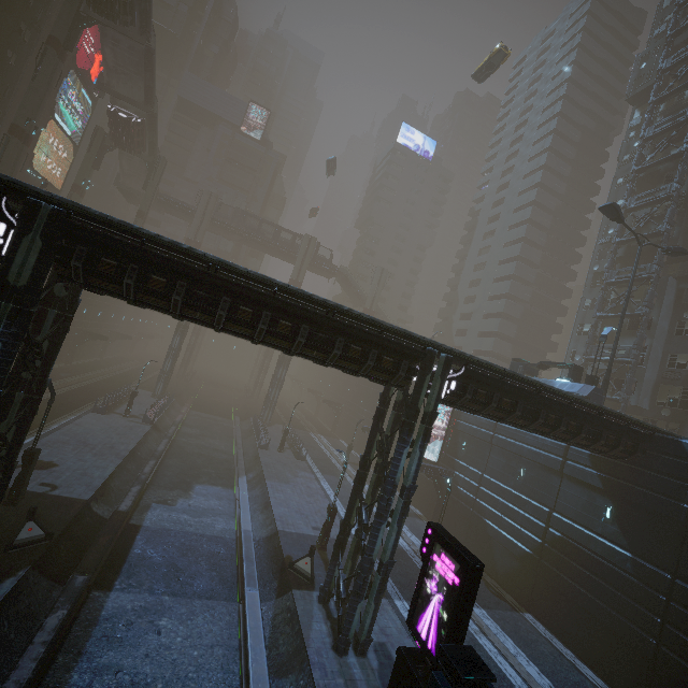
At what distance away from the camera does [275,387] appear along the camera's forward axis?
49.1m

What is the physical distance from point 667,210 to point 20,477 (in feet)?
170

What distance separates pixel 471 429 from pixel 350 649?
1940 centimetres

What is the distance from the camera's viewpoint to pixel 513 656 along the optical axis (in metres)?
15.9

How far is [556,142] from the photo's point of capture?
53062 mm

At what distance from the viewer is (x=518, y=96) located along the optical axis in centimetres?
6525

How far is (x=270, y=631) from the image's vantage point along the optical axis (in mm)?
14086

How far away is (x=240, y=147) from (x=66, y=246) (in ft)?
225

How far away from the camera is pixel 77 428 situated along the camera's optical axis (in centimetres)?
2586

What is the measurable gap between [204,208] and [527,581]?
57.7 meters

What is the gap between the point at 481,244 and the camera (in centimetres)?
6097

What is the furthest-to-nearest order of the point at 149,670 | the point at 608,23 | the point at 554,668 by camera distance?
1. the point at 608,23
2. the point at 554,668
3. the point at 149,670

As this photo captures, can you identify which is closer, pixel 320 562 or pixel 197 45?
pixel 320 562

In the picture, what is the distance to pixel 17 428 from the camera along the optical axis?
38.5 ft

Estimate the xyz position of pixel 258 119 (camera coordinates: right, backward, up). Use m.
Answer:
(-17.69, -71.19, 46.38)

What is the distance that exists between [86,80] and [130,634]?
64.1 meters

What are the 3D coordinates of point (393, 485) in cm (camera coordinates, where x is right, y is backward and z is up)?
(194, -1335, -549)

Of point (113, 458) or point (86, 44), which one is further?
point (86, 44)

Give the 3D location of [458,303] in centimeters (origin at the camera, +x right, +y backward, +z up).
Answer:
(2048, -6153, 721)

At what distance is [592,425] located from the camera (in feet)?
53.6

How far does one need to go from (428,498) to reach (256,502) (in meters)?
15.7

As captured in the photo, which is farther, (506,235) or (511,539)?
(506,235)

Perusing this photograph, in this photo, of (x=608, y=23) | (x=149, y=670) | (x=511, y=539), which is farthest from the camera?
(x=608, y=23)
